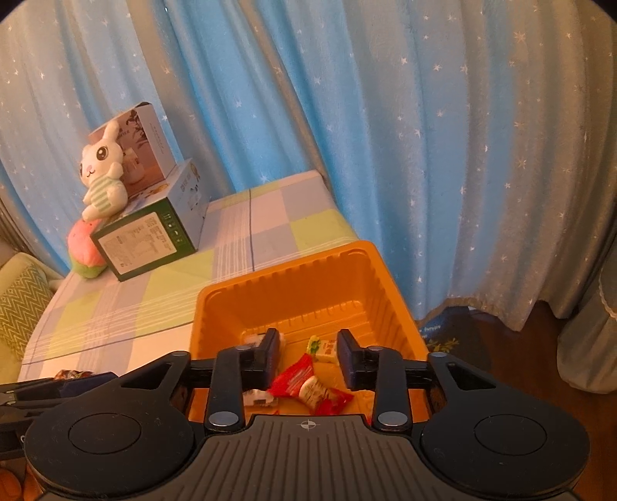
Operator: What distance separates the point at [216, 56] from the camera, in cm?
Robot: 55.5 cm, roughly.
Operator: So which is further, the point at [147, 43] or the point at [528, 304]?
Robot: The more distant is the point at [528, 304].
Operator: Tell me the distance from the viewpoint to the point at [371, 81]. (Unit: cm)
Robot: Its depth is about 56.5 cm.
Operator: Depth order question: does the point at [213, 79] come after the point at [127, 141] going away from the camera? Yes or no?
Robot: yes
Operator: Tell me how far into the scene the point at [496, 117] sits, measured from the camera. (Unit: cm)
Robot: 55.4 cm.
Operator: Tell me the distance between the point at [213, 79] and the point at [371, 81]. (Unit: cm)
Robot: It comes to 38.7 cm.
